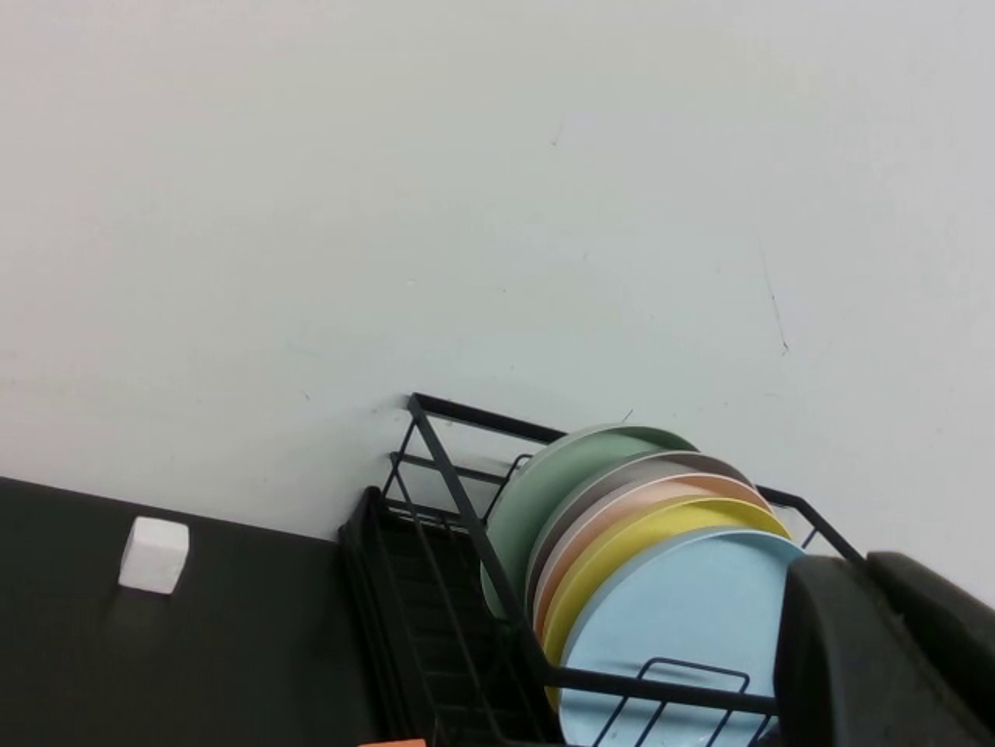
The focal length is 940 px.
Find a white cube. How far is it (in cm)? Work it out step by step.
Location: (156, 556)
Edges: (148, 590), (162, 519)
Apparent size = sqrt((162 - 148)**2 + (590 - 519)**2) = 72 px
True size ~ 4.5 cm
Distance = focal length * true size / apparent size = 940 * 4.5 / 72 = 58.8 cm
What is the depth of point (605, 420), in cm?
80.6
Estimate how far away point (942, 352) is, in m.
0.885
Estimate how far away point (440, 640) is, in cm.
67.6
